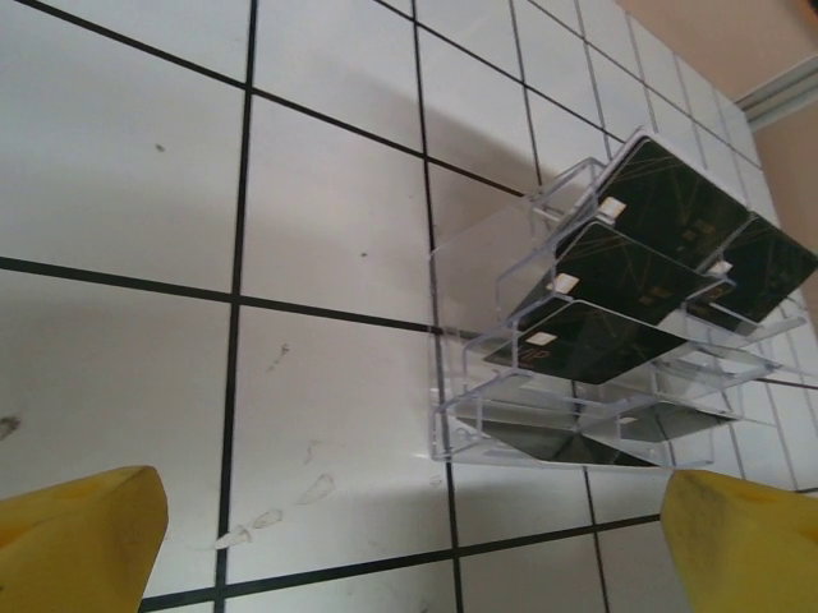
Q1. is the gripper right of the cards at pixel (639, 262)
A1. No.

Q2. Do we move right or left to line up with the rack at pixel (463, 423)?
A2. Right.

Q3. Compute the distance along the gripper's forward axis from the finger tips to the rack at pixel (463, 423). A rough figure will do.
A3. 12 cm.

Q4. would 20 cm of forward travel leave the gripper short of the cards at pixel (639, 262)
A4. No.

